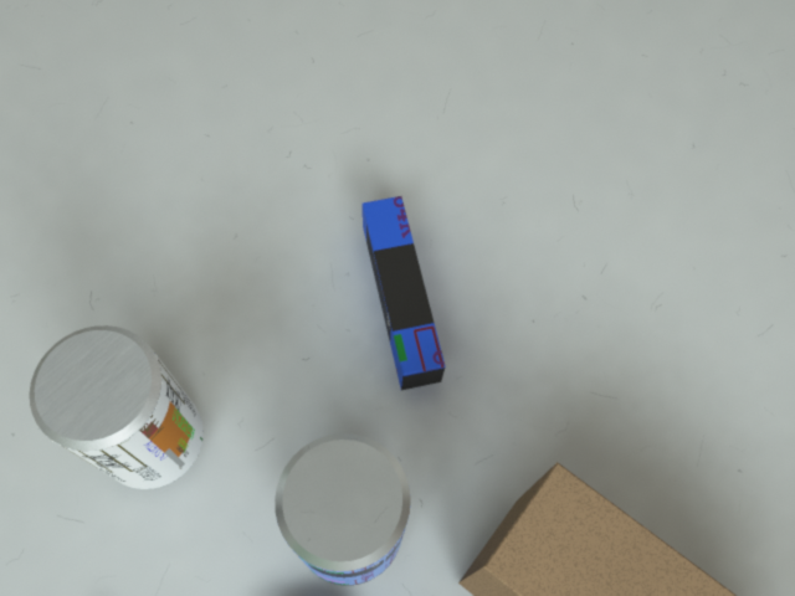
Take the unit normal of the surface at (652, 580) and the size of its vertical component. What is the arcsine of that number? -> 90 degrees
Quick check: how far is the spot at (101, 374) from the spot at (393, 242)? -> 8.3 inches
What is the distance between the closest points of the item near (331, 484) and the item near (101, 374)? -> 2.9 inches
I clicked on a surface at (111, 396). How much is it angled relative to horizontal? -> 0 degrees
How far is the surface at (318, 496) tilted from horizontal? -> 0 degrees
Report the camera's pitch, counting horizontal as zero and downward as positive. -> 68 degrees
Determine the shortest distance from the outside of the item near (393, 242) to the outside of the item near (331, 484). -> 2.4 inches
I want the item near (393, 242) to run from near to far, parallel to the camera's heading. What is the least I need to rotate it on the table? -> 17 degrees
